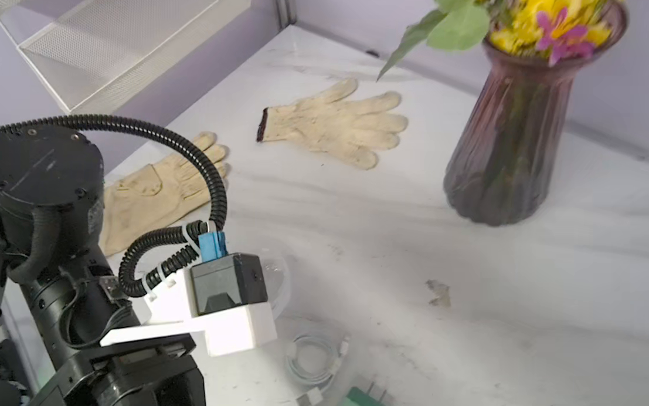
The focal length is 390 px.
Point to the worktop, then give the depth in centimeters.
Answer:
(527, 314), 46.1 centimeters

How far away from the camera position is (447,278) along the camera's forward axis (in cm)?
48.9

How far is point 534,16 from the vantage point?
0.335 metres

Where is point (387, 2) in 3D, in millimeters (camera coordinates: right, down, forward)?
(89, -297, 699)

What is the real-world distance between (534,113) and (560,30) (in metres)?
0.095

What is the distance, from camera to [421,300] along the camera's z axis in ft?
1.561

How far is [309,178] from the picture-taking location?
594 millimetres

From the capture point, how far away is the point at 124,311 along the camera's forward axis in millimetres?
211

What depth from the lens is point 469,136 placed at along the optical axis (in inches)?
18.62

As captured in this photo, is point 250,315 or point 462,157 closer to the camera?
point 250,315

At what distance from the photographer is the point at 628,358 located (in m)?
0.433

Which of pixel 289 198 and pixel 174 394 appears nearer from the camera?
pixel 174 394

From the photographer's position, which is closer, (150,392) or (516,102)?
(150,392)

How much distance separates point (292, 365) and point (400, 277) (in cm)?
16.0

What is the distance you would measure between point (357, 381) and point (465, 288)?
0.508 ft

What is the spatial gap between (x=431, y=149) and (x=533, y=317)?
23.8 centimetres

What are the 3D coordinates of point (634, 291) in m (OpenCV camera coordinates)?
(0.293, 0.085, 0.470)

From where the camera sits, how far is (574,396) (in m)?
0.415
